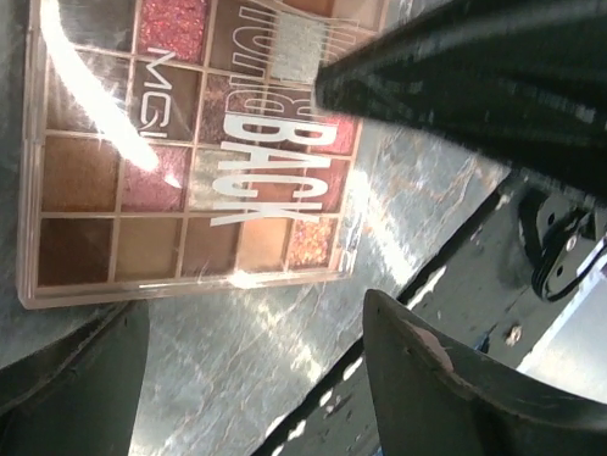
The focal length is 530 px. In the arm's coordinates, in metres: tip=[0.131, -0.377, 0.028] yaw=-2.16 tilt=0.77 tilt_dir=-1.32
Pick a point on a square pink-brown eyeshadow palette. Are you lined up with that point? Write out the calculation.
Square pink-brown eyeshadow palette: at (191, 182)
Where the gripper would land, going straight down: (219, 281)
Offset right in the image ≈ -0.008 m
Offset up in the image ≈ 0.034 m
Image right, in the arm's axes = (cos(yaw), sin(yaw)) = (cos(-2.16), sin(-2.16)) = (-0.556, -0.831)
Image up, in the arm's axes = (-sin(yaw), cos(yaw)) = (0.831, -0.556)
Move = offset right × image right + offset up × image up = -0.008 × (-0.556, -0.831) + 0.034 × (0.831, -0.556) = (0.033, -0.012) m
Target = tip + move = (0.131, -0.377) + (0.033, -0.012) = (0.164, -0.389) m
Distance to move = √(0.033² + (-0.012)²) = 0.035 m
Lined up (within 0.02 m)? 0.035 ≥ 0.02, so no
